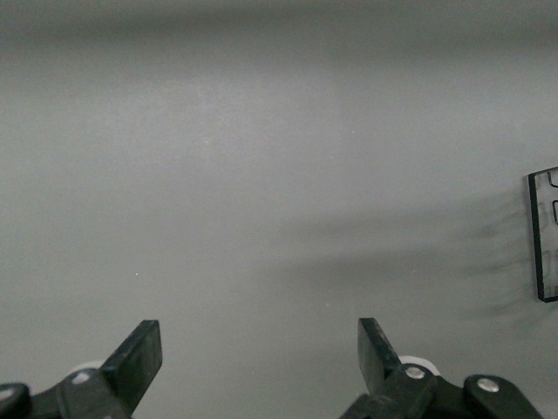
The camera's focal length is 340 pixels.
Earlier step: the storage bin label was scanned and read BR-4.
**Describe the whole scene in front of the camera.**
A plain, smooth grey surface fills most of the view, with soft shadows across it. Two black gripper fingers with metal screws reach in from the bottom edge. Part of a black-framed object is visible at the right edge.

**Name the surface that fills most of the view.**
It is a plain, smooth grey surface.

**What depth would a depth sensor at the camera report for the spot at [219, 297], in mm? Just the number.**
577

**Estimate the distance between the camera and the spot at [494, 41]. (in mm) Just the number.**
511

**Is the point @ [544, 236] at less than 400 mm from the camera?**
no

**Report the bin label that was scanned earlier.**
BR-4

**What is the distance between the spot at [441, 275] and the point @ [544, 236], measured point to point, in mm? Just the number.**
183

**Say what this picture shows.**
The picture shows two black gripper fingers over a mostly empty grey surface, with a black-framed object partly in view on the right.

